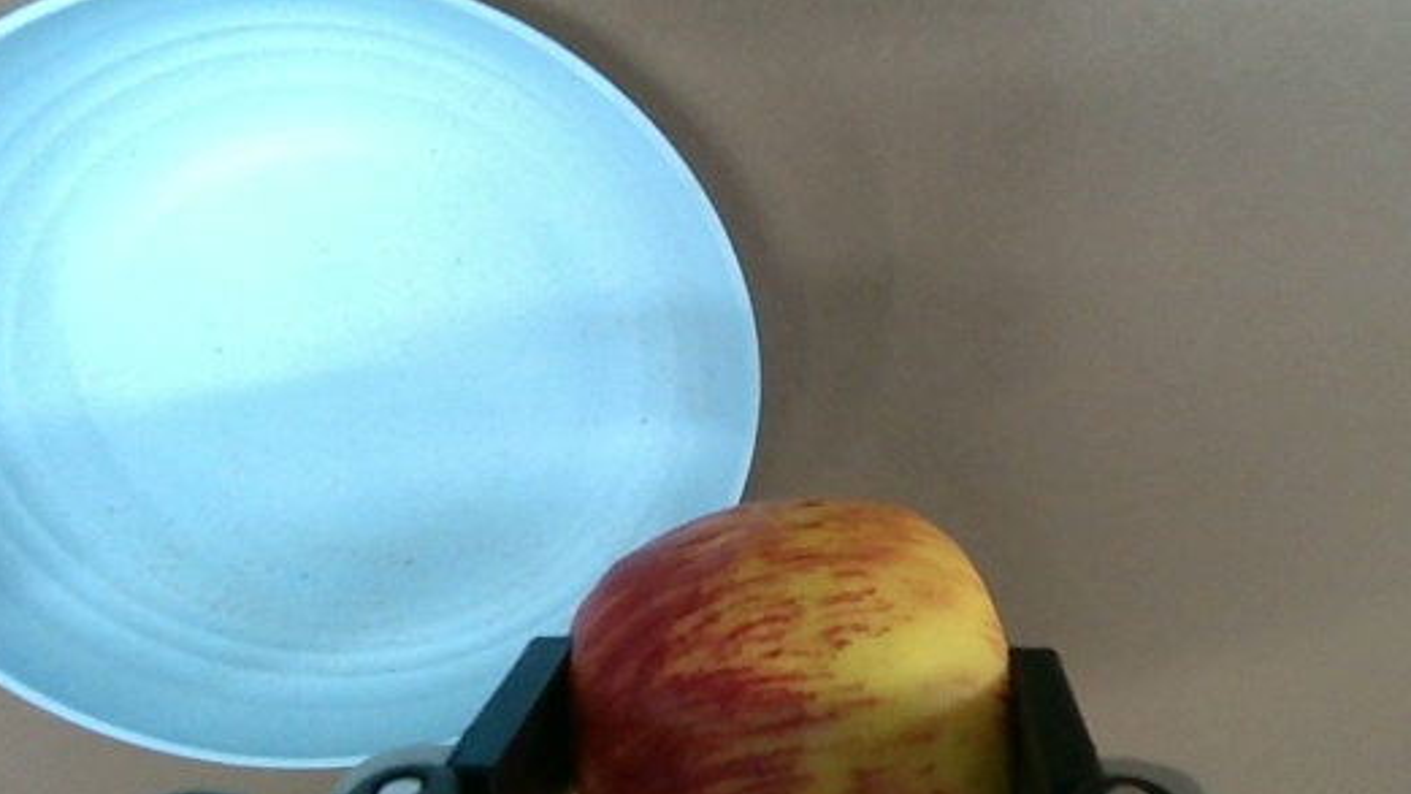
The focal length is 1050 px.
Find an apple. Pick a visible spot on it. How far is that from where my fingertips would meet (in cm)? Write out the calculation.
Where the fingertips would meet: pixel (793, 731), depth ~ 16.4 cm
Apple: pixel (792, 662), depth ~ 13.1 cm
Forward = object depth - fingertip depth = 13.1 - 16.4 = -3.3 cm
Right of the fingertips ~ 0.2 cm
Down from the fingertips ~ -2.1 cm
Straight-line distance = sqrt(forward**2 + right**2 + down**2) = sqrt((-3.3)**2 + 0.2**2 + (-2.1)**2) = 3.9 cm
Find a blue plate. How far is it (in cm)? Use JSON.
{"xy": [372, 321], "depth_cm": 25.9}
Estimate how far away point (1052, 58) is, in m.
0.288
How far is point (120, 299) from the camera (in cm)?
24.2
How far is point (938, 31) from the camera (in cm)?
27.7
